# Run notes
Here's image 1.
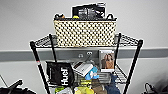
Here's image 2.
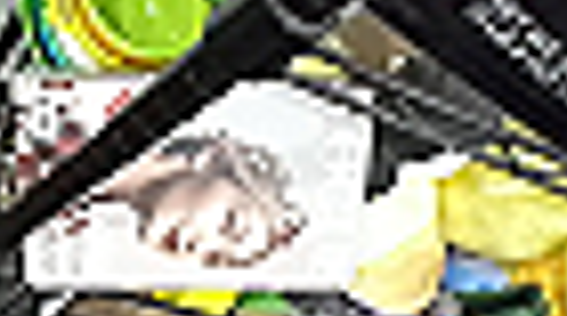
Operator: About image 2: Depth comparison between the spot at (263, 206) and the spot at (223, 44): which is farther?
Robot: The spot at (263, 206).
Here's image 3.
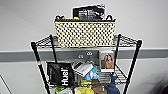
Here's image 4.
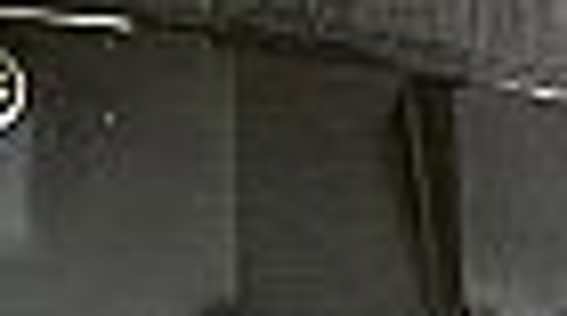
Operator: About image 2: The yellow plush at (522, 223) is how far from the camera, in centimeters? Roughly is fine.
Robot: Approximately 65 cm.
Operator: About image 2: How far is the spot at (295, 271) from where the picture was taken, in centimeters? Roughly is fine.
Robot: Approximately 58 cm.
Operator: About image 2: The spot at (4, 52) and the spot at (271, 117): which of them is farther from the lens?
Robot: The spot at (4, 52).
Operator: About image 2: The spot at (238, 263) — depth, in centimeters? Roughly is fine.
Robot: Approximately 59 cm.
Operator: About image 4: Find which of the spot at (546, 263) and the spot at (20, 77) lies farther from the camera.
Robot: The spot at (546, 263).
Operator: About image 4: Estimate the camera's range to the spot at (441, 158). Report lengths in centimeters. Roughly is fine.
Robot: Approximately 61 cm.
